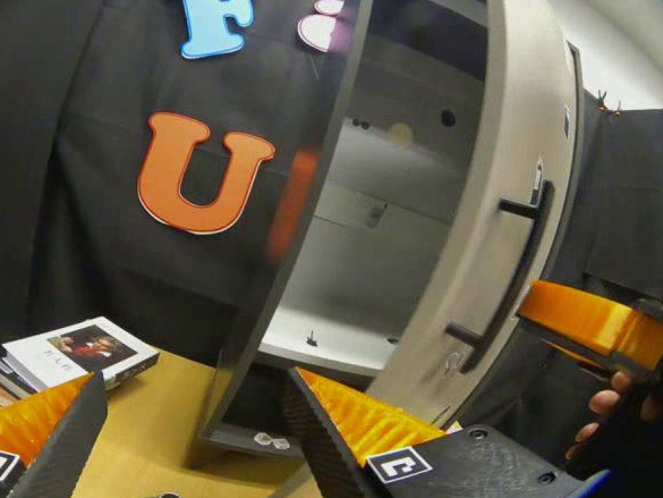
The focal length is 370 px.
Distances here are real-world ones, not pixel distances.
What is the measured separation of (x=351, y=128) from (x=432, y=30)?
0.844 ft

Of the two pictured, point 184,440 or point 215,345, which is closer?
point 184,440

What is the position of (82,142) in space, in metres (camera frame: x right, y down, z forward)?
(-0.575, -0.290, 0.672)

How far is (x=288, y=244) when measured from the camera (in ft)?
1.221

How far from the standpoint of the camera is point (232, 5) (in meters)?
0.710

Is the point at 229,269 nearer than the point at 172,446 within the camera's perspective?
No

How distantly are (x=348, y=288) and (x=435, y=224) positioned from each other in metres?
0.221

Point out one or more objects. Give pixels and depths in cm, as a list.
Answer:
- cabinet (279, 262): 38.6 cm
- inner shelf (324, 346): 46.4 cm

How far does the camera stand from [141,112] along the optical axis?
712 millimetres

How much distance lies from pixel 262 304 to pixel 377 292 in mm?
358

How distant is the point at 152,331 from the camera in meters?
0.812

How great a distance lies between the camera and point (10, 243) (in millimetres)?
594

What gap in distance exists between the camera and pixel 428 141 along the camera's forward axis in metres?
0.667

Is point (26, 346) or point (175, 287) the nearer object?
point (26, 346)

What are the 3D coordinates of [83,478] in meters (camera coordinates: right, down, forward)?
(-0.313, 0.406, 0.341)

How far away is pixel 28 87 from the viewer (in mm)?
483

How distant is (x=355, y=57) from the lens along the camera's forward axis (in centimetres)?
34.2

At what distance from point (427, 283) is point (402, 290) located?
57 mm
